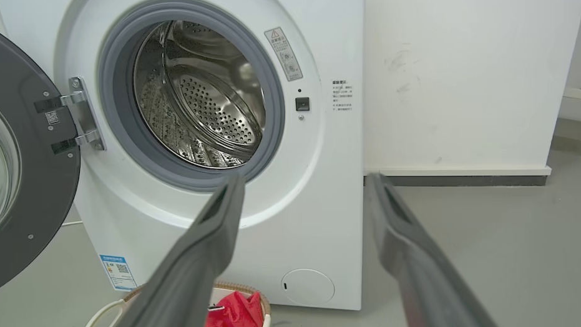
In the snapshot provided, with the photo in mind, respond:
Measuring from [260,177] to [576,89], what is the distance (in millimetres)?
1549

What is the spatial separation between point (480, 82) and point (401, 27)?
0.316 meters

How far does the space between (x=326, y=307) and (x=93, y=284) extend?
0.650 meters

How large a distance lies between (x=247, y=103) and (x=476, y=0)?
0.746 m

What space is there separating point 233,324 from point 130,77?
49.7 cm

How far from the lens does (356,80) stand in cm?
45.4

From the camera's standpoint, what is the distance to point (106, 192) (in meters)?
0.643

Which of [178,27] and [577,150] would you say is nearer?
[178,27]

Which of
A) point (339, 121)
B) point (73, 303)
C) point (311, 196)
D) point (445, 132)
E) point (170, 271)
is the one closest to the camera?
point (170, 271)

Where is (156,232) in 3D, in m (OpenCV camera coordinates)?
(-0.287, 0.146, 0.664)

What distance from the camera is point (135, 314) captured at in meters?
0.064

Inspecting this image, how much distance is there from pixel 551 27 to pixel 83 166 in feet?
4.217

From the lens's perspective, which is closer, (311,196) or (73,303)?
(311,196)

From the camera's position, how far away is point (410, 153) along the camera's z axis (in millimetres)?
1120

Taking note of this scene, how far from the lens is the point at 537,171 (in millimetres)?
1055

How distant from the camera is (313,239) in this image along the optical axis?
0.599m

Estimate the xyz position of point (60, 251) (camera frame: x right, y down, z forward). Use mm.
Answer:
(-761, 291, 1021)

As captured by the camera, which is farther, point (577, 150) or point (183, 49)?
point (577, 150)

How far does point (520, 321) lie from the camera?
632mm

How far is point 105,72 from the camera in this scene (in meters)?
0.551

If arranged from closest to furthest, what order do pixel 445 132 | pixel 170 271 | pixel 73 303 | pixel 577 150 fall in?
pixel 170 271 → pixel 73 303 → pixel 445 132 → pixel 577 150

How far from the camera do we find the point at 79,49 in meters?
0.542

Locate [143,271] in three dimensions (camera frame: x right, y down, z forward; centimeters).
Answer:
(-34.8, 25.4, 73.0)
